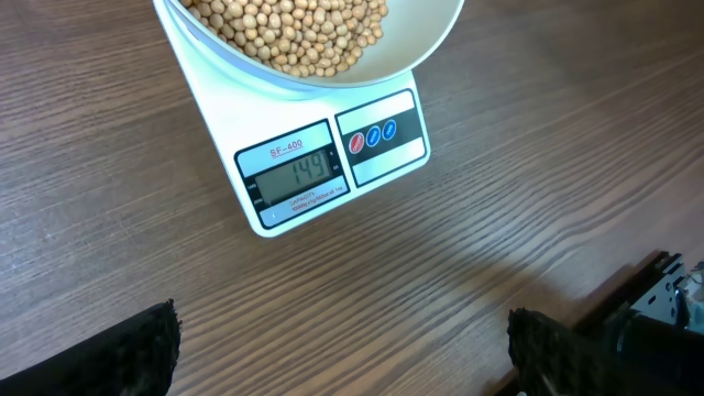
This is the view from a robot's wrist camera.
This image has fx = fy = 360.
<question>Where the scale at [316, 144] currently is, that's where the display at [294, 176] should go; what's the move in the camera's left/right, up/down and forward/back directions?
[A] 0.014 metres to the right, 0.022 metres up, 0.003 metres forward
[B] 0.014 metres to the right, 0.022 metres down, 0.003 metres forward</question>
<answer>A</answer>
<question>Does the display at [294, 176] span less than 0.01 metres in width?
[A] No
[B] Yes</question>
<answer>A</answer>
